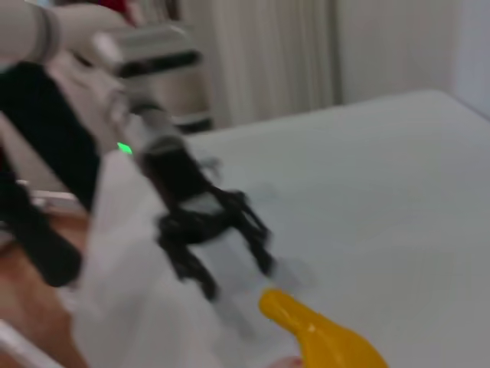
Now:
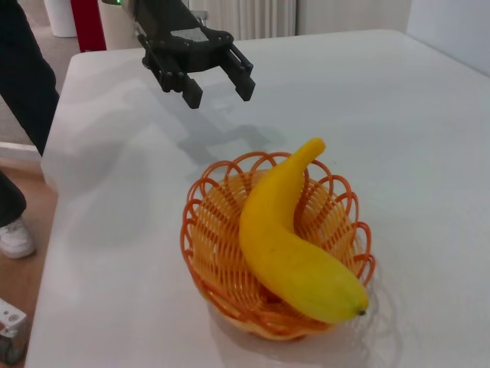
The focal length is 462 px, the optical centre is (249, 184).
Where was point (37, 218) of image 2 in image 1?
hidden
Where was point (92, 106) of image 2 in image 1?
[123, 236]
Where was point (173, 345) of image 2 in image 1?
out of view
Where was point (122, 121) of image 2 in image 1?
[153, 259]
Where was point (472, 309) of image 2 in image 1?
out of view
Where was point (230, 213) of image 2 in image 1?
out of view
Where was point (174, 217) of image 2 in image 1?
out of view
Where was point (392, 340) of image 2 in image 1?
out of view
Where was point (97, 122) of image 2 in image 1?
[128, 262]
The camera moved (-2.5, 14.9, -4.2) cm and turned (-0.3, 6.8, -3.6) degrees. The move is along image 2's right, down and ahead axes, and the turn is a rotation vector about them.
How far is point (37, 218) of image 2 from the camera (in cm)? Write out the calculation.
Same point in image 1: hidden, so can't triangulate
Depth by eye ≈ 159.0 cm
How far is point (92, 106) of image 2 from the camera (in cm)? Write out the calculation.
Same point in image 1: (123, 236)
Lens distortion: small
With the camera's turn undone = (123, 236) rotated by (0.3, -6.8, 3.6) degrees = (59, 226)
Shift in y = 226 - 106 = 120 px
Pixels from centre = 226 - 184 = 42 px
Depth = (focal length · move down - pixels from centre · move ahead) / shift = (462 · 14.9 - 42 · (-4.2)) / 120 = (6883.8 - (-176.4)) / 120 = 7060.2 / 120 = 58.8 cm
